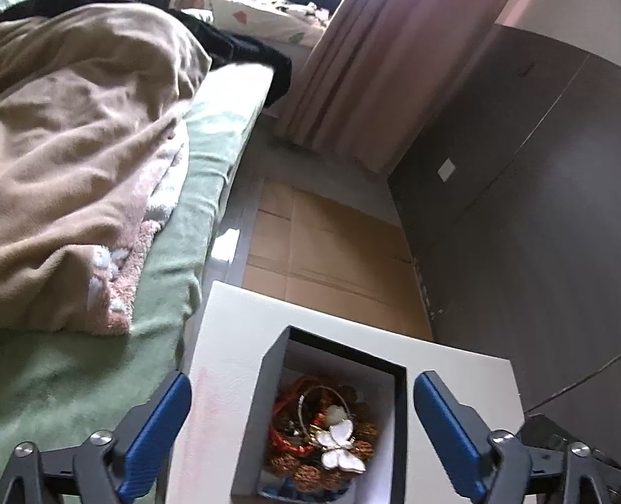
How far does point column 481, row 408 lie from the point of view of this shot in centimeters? 30.0cm from the camera.
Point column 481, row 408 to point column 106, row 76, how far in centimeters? Roughly 65.0cm in a straight line.
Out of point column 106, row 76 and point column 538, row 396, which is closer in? That would be point column 106, row 76.
